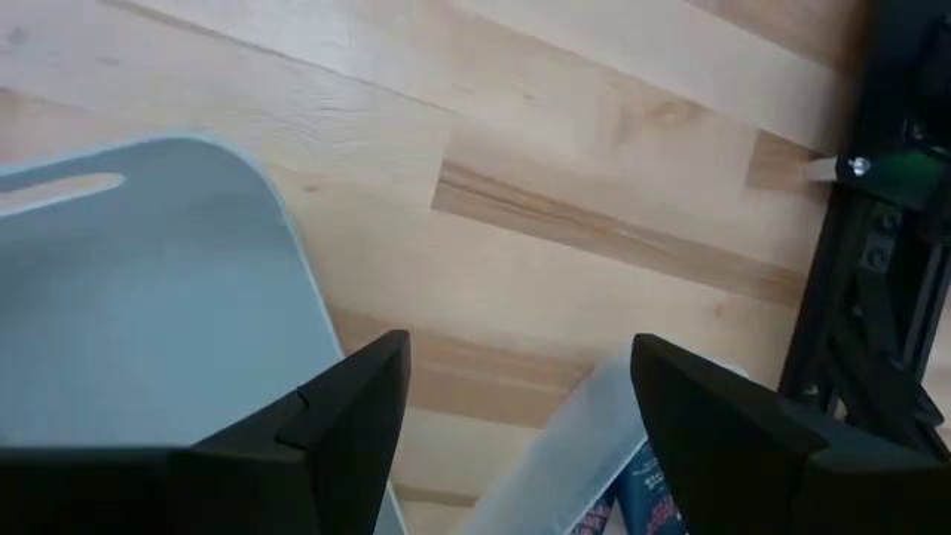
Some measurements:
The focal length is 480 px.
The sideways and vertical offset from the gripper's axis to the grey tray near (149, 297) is 142 mm to the left and 22 mm down.
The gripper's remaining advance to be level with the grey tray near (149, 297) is 79 mm.
